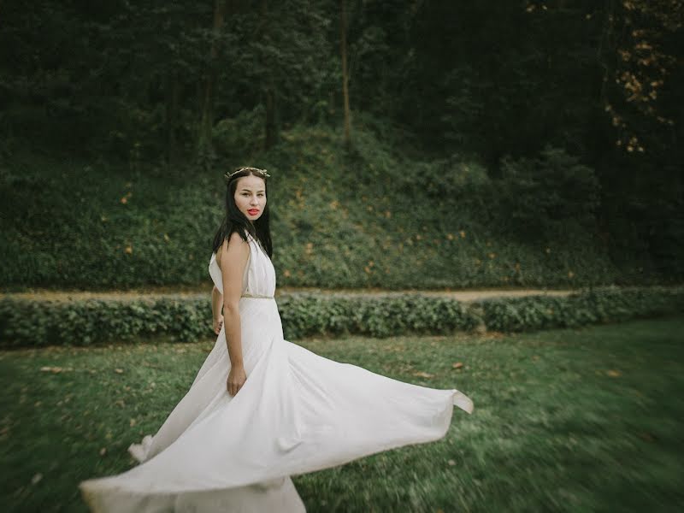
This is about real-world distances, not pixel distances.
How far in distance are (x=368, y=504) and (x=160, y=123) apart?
19.5m

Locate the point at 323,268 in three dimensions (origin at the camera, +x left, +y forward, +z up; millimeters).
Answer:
(628, 15564, -420)

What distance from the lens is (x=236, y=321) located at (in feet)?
8.59

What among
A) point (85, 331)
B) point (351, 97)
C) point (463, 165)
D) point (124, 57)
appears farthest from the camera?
point (351, 97)

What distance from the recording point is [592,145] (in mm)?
21205

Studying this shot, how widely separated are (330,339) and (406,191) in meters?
11.9

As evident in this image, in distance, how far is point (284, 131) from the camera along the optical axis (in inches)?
859

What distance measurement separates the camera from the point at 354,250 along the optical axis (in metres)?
16.7

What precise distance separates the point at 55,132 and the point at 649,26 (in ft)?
66.8

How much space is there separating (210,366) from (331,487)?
4.68 ft

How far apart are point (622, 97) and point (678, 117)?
2284mm

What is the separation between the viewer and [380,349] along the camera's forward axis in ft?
27.9

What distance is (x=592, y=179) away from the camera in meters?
18.4

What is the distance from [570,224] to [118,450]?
67.7 ft

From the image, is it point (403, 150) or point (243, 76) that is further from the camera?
point (403, 150)

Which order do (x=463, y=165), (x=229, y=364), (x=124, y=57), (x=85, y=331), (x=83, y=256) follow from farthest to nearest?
(x=463, y=165)
(x=124, y=57)
(x=83, y=256)
(x=85, y=331)
(x=229, y=364)

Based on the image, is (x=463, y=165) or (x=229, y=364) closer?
(x=229, y=364)

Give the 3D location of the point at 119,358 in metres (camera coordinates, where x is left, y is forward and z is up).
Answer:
(3.48, 7.11, -1.60)

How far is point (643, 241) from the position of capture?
2086cm

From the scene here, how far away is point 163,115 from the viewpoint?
64.6ft

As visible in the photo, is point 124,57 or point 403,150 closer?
point 124,57

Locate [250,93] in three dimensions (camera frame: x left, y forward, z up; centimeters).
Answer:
(440, 2185, 780)

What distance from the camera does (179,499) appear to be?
251cm
